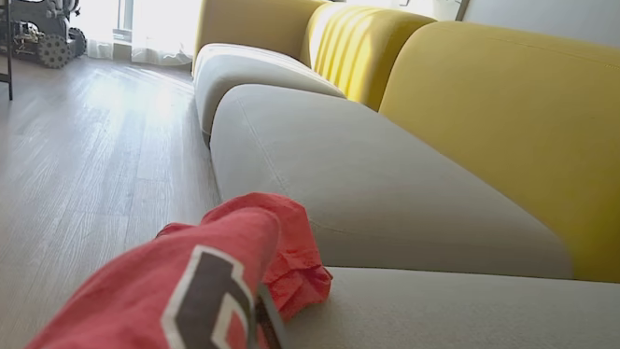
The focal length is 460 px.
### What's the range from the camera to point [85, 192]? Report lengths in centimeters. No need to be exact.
140 centimeters

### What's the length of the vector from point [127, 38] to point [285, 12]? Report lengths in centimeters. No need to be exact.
161 centimeters

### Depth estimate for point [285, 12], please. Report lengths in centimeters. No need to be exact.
290 centimeters

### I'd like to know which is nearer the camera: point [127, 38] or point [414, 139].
point [414, 139]

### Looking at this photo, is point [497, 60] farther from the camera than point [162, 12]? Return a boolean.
false

